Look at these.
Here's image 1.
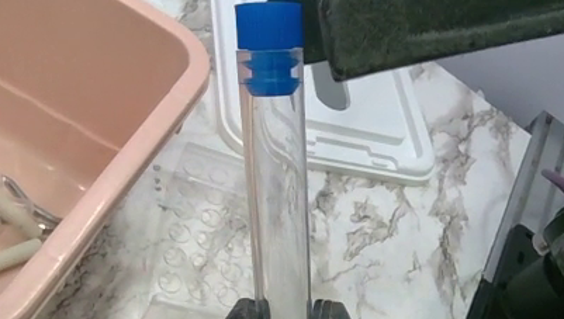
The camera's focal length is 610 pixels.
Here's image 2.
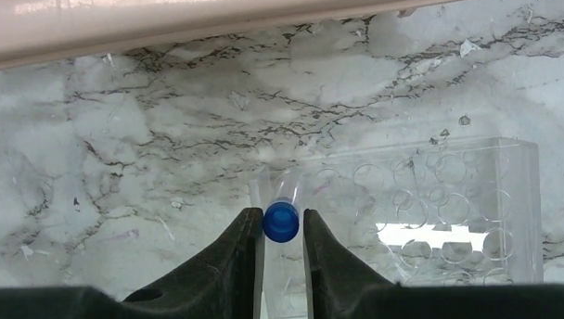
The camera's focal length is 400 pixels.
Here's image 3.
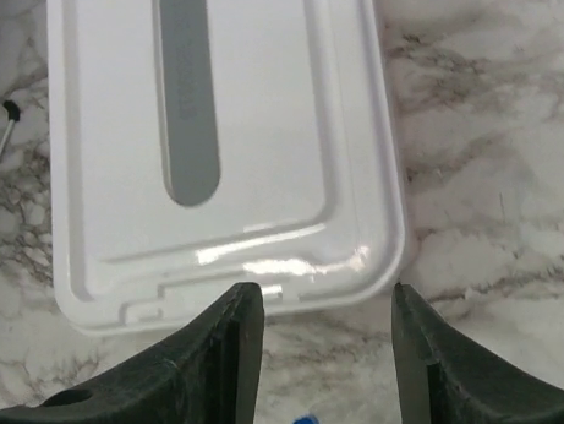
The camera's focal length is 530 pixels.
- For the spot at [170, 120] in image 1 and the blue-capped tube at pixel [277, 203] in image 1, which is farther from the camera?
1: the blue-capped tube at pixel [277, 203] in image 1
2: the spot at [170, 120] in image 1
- 2
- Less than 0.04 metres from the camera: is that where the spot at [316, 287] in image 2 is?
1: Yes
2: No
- 2
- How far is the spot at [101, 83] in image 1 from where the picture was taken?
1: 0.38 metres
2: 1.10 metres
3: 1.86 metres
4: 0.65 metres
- 1
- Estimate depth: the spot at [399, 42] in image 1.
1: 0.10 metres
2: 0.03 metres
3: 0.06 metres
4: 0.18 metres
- 1
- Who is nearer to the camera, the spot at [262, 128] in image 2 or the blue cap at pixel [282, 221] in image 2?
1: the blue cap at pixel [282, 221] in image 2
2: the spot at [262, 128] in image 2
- 1
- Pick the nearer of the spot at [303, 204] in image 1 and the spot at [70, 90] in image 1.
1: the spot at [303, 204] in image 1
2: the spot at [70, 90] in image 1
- 1
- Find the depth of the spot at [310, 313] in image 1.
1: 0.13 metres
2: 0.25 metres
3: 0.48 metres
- 1
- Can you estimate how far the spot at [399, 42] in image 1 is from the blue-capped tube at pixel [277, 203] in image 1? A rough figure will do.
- 0.04 metres
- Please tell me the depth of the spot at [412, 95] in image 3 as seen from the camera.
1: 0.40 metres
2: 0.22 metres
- 1
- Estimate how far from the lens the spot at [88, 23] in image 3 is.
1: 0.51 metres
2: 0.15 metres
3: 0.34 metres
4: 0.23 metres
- 3
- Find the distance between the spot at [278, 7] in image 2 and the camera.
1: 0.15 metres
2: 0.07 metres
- 2
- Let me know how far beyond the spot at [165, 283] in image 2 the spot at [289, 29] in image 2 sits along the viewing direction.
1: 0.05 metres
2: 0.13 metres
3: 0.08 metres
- 2
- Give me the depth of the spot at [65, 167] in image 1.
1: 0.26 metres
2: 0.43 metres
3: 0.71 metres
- 2
